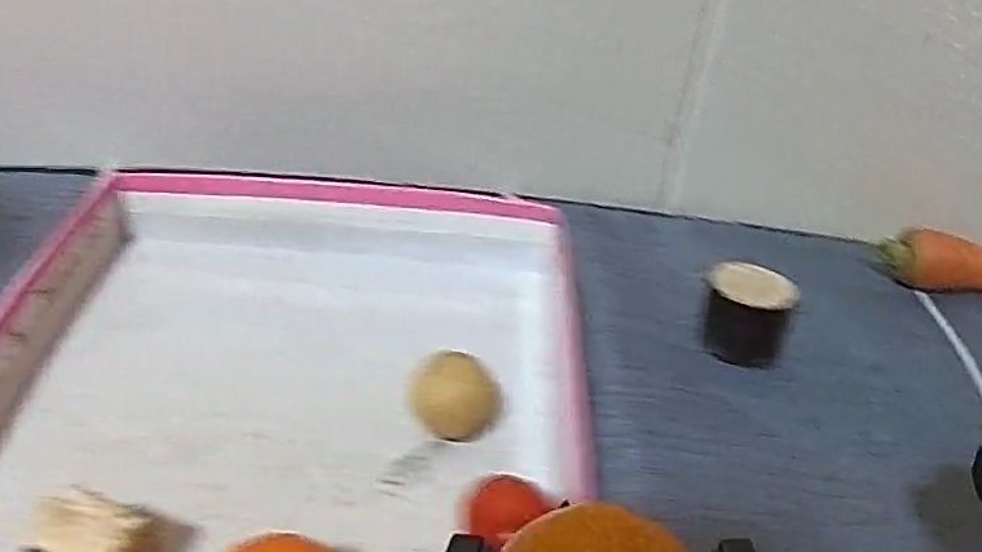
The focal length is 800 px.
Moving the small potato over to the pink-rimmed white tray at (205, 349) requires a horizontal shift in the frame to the left.
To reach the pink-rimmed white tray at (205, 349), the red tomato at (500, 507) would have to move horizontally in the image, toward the left.
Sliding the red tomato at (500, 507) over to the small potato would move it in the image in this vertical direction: up.
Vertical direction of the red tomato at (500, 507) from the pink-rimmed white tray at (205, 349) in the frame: down
